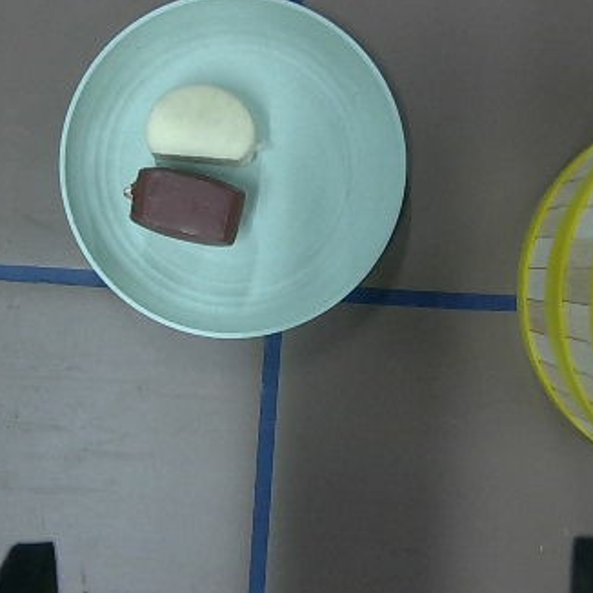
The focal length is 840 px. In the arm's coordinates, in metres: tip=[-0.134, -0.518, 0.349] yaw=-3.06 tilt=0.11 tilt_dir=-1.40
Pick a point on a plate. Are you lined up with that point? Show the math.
Plate: at (330, 182)
Where the gripper would land: (270, 354)
Gap right in the image ≈ 0.038 m
Gap up in the image ≈ 0.104 m
Image right, in the arm's axes = (cos(yaw), sin(yaw)) = (cos(-3.06), sin(-3.06)) = (-0.997, -0.082)
Image up, in the arm's axes = (-sin(yaw), cos(yaw)) = (0.082, -0.997)
Move = gap right * image right + gap up * image up = 0.038 * (-0.997, -0.082) + 0.104 * (0.082, -0.997) = (-0.029, -0.107) m
Target = tip + move = (-0.134, -0.518) + (-0.029, -0.107) = (-0.163, -0.625) m
Distance to move = sqrt((-0.029)^2 + (-0.107)^2) = 0.111 m
Lined up (within 0.02 m)? 0.111 >= 0.02, so no
